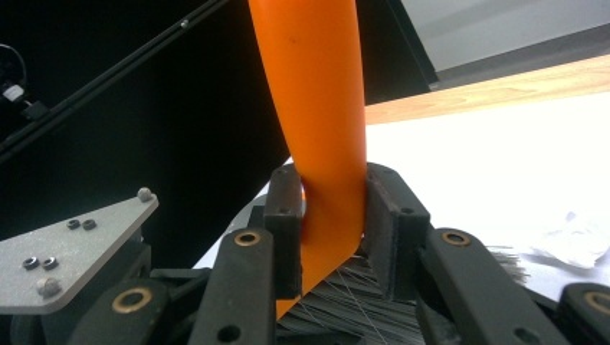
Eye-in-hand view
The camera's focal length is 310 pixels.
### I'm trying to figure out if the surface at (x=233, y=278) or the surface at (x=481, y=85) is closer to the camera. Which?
surface at (x=233, y=278)

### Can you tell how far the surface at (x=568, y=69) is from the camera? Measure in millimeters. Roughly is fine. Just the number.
355

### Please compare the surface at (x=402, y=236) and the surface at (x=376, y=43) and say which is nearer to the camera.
surface at (x=402, y=236)

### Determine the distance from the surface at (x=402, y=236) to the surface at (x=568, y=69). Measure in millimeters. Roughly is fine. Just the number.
416

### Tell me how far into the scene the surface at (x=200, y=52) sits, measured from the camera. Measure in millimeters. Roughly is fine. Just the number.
926

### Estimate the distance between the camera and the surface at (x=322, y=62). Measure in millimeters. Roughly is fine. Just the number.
81

